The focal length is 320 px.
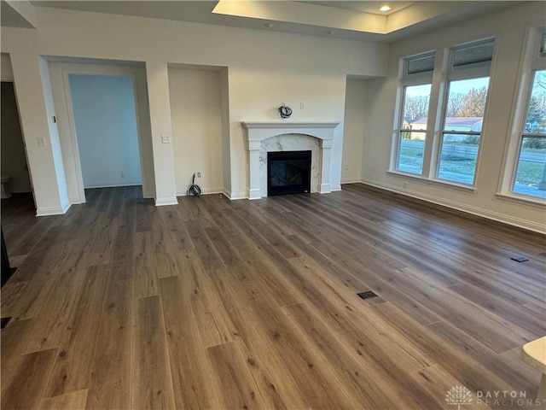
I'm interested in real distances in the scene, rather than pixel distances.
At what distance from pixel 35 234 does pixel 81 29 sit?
9.50 ft

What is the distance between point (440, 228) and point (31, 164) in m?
5.84

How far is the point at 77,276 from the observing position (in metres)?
2.91

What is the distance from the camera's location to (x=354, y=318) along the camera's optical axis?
2.30 m

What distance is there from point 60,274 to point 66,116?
11.1 ft

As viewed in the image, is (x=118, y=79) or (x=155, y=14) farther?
(x=118, y=79)

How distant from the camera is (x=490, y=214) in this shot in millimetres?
4680

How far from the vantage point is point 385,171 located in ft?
21.9

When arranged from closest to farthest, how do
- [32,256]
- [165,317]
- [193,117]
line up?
[165,317], [32,256], [193,117]

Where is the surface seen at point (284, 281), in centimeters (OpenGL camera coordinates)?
(10, -68, -283)

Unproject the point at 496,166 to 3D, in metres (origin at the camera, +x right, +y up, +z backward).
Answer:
(3.20, 0.56, -4.55)

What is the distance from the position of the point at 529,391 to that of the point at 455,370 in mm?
338

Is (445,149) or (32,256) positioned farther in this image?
(445,149)

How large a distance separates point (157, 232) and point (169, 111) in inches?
85.4

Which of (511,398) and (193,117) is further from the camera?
(193,117)

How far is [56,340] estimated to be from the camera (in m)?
2.05

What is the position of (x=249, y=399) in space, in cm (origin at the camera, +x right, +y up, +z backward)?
(-12, -100, -162)

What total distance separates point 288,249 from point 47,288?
7.44 feet

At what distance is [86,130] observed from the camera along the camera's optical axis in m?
6.57

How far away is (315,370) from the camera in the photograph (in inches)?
71.4

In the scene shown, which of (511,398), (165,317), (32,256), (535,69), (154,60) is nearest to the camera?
(511,398)

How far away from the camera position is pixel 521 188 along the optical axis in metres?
4.36

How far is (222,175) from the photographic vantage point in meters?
6.26
